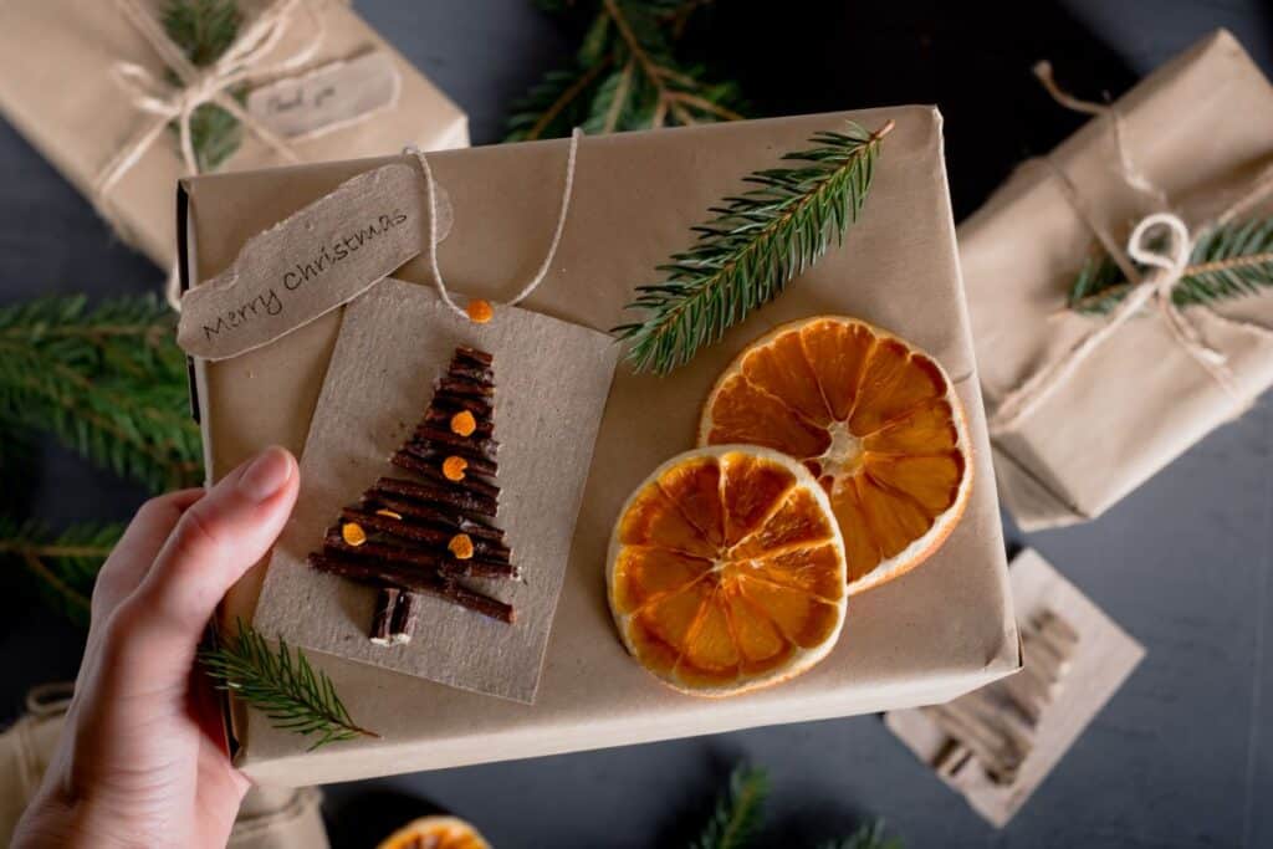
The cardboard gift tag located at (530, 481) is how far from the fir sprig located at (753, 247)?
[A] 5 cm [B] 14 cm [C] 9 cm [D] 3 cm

C

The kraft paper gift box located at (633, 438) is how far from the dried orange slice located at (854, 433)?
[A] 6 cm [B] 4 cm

A

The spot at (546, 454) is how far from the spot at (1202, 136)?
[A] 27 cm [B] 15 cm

A

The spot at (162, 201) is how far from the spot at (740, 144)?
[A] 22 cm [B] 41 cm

A

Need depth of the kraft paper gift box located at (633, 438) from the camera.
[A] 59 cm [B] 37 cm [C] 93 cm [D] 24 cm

B

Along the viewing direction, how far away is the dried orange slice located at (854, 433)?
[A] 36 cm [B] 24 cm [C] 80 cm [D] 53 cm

A

